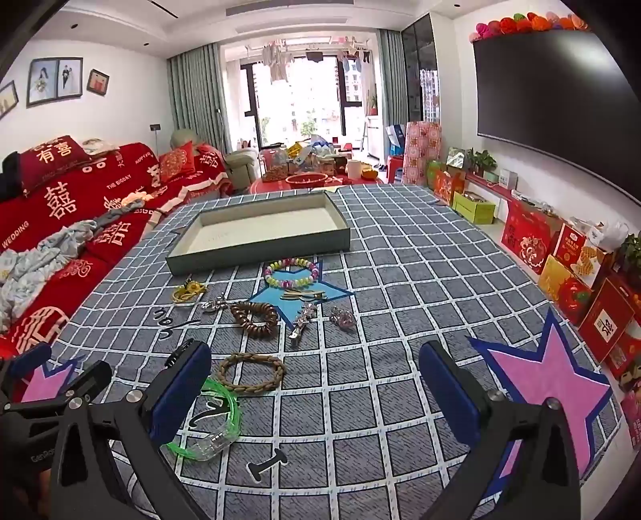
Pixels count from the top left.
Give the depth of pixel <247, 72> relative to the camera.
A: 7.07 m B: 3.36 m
B
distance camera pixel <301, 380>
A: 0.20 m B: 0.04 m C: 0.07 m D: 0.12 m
A
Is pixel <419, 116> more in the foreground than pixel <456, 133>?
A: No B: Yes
A
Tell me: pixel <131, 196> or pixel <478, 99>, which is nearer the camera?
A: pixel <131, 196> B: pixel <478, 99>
A
